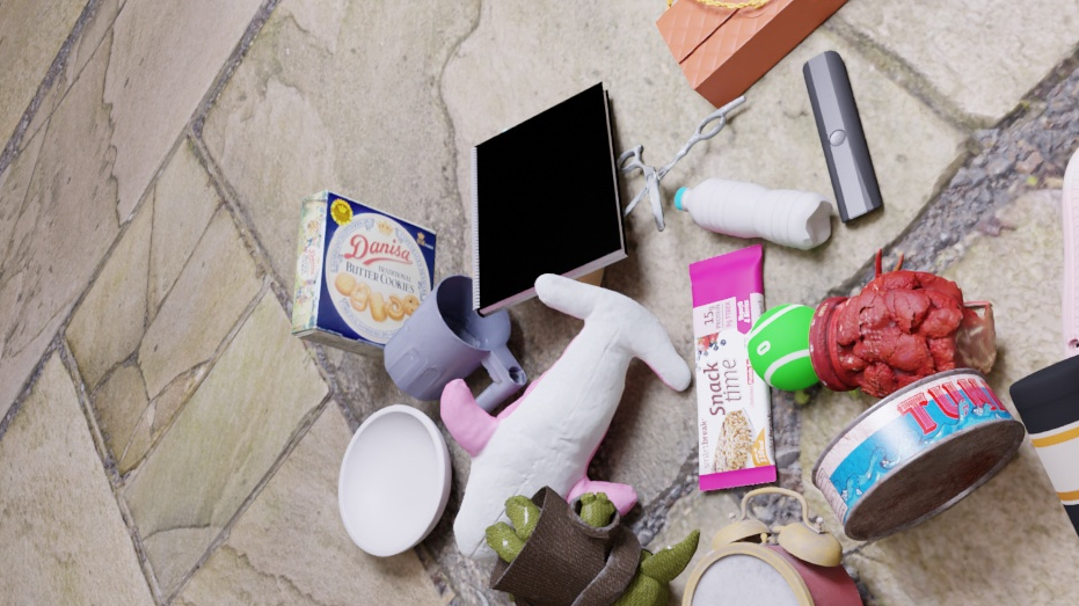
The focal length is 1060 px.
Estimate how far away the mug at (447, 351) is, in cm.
101.3
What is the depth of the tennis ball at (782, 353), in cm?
80.4
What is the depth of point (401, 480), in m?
1.036
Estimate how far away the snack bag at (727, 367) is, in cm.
86.3
